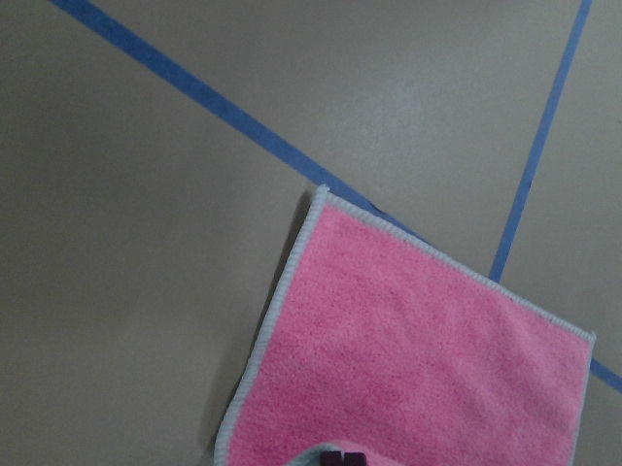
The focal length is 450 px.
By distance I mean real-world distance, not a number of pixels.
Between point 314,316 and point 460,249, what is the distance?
107 millimetres

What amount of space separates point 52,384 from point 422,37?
0.878 feet

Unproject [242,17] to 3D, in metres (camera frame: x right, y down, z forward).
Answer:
(-0.034, -0.109, 0.226)

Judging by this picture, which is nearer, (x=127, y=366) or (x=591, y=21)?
(x=127, y=366)

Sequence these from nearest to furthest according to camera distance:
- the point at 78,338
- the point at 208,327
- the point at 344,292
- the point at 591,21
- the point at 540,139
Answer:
the point at 78,338 < the point at 208,327 < the point at 344,292 < the point at 540,139 < the point at 591,21

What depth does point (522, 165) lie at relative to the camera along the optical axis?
308mm

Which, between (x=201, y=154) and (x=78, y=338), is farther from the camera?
(x=201, y=154)

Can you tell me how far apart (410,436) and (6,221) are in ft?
0.74

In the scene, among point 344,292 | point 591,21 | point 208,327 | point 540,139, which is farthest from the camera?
point 591,21

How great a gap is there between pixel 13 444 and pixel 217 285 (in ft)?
0.33

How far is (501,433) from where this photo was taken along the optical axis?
0.28 metres

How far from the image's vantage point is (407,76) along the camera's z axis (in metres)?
0.27

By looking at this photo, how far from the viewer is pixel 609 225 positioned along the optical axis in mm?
346

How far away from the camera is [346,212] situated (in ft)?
0.79

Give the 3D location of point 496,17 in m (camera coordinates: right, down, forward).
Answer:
(0.125, -0.147, 0.305)

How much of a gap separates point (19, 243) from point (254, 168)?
0.346ft

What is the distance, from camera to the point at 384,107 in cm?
26.1

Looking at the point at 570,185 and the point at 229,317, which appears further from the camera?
the point at 570,185

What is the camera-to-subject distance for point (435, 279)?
266mm

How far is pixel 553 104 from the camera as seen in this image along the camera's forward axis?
1.070 feet

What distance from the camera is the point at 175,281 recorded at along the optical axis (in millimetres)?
206

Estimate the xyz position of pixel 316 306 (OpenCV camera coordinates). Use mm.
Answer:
(3, 37, 233)

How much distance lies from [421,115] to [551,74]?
0.13 meters
